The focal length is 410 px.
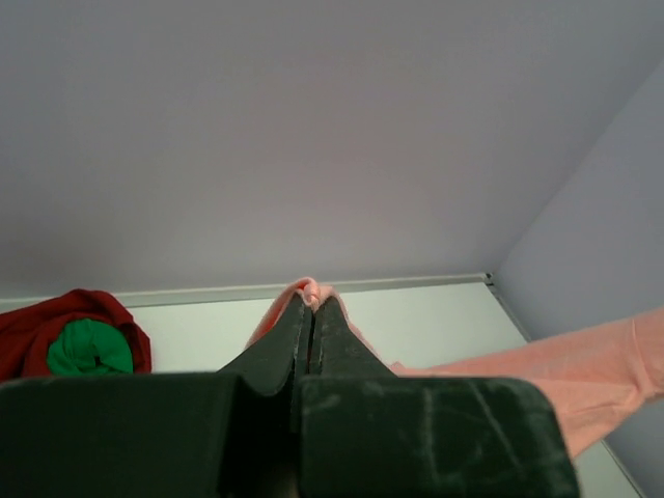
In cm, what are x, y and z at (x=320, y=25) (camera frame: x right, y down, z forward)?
(-1.9, -29.3, 51.5)

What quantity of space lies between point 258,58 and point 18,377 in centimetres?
52.3

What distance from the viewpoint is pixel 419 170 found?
2.480ft

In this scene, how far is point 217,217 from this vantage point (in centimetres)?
69.5

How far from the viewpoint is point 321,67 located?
55.8 centimetres

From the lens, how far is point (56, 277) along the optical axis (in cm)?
68.3

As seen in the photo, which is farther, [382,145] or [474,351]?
[474,351]

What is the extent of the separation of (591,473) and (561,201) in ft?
1.83

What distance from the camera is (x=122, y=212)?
2.078ft

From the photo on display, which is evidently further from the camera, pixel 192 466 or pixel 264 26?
pixel 264 26

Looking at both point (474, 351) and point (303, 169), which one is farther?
point (474, 351)

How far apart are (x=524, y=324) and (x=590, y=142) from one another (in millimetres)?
457

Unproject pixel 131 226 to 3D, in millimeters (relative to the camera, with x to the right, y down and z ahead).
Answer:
(-332, -46, 657)

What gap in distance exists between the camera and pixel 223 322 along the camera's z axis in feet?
2.50

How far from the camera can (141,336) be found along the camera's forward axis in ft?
2.07

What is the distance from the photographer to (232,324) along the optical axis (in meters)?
0.76

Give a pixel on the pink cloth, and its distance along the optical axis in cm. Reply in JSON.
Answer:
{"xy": [308, 294], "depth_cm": 13.6}

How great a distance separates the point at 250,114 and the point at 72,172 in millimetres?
263
